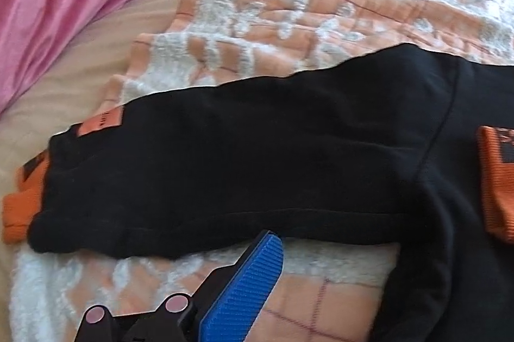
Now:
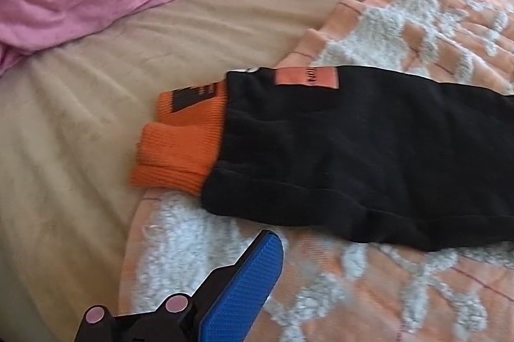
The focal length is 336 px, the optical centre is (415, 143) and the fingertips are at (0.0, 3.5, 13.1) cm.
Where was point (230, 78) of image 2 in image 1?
[51, 142]
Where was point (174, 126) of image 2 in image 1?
[21, 192]
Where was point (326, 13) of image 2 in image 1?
[131, 54]
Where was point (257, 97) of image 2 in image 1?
[65, 152]
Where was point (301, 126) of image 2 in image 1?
[87, 168]
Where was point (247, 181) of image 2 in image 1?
[47, 223]
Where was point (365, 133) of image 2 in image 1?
[133, 159]
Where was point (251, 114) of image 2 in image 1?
[60, 168]
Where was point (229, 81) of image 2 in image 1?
[51, 145]
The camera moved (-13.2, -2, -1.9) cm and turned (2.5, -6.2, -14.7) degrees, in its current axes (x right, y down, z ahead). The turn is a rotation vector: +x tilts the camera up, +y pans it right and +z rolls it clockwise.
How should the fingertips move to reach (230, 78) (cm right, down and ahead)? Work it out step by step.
Same point in image 1: (51, 142)
Lens distortion: too large to triangulate
Depth by eye: about 18.3 cm
Right of the camera: about -11.5 cm
Down from the camera: about -4.0 cm
From the fingertips = (right, down, depth) - fingertips = (-11.5, -4.0, 18.3) - (0.0, 3.5, 13.1) = (-11.5, -7.5, 5.2) cm
Between the fingers? no
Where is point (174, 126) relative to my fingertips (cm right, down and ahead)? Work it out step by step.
Same point in image 1: (21, 192)
Lens distortion: too large to triangulate
Depth by eye: about 14.7 cm
Right of the camera: about -13.0 cm
Down from the camera: about -0.9 cm
From the fingertips = (right, down, depth) - fingertips = (-13.0, -0.9, 14.7) - (0.0, 3.5, 13.1) = (-13.0, -4.4, 1.6) cm
Between the fingers? no
